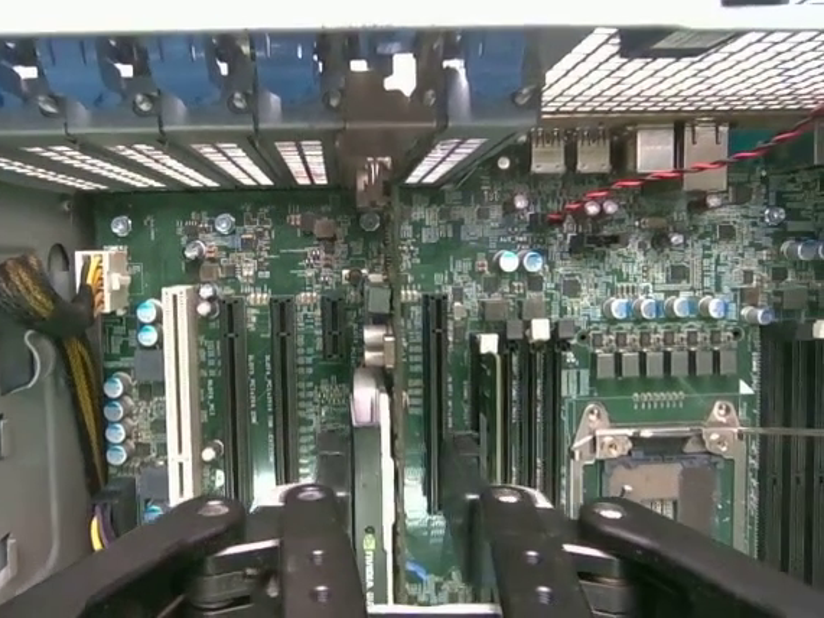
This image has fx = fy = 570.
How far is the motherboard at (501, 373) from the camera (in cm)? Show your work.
Real span ~ 28.5 cm
Opposite edges: (104, 391), (793, 361)
Apparent span = sqrt((793 - 104)**2 + (391 - 361)**2) = 690 px
Distance from the camera = focal length * real span / apparent span = 570 * 28.5 / 690 = 23.5 cm
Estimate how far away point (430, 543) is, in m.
0.237
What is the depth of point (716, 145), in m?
0.206
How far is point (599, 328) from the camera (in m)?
0.236
